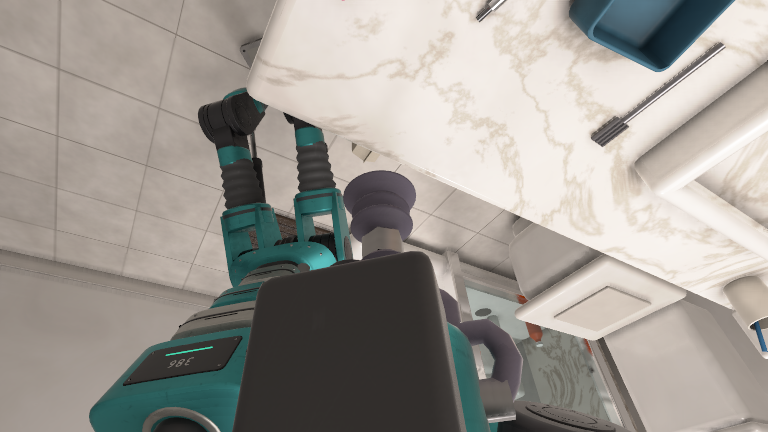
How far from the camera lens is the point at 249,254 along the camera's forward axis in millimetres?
851

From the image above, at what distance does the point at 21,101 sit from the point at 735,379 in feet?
8.808

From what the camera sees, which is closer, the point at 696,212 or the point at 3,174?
the point at 696,212

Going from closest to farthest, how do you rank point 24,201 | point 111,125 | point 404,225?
1. point 404,225
2. point 111,125
3. point 24,201

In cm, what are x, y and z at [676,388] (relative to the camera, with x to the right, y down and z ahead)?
(110.2, 65.0, 149.0)

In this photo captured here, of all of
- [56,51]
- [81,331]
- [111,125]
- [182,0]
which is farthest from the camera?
[81,331]

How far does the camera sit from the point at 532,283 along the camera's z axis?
1.634m

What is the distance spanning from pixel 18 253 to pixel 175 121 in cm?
124.8

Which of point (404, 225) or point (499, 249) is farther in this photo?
point (499, 249)

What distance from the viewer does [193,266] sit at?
2.097 metres

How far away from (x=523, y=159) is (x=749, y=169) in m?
0.328

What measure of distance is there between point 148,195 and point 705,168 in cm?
186.9

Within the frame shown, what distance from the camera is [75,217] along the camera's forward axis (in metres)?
1.779

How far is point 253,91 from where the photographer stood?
418 mm

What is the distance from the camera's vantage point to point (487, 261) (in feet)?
7.294

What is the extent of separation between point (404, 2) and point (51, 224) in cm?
211.9

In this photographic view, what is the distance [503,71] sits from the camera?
41.6 cm

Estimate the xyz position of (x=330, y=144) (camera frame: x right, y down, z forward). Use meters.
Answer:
(-0.212, -0.283, 1.565)

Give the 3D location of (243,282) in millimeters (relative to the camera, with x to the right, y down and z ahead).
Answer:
(-272, 129, 766)

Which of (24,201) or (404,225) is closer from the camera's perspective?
(404,225)

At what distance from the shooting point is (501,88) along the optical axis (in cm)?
43.1

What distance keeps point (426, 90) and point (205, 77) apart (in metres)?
1.159

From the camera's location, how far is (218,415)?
465 mm
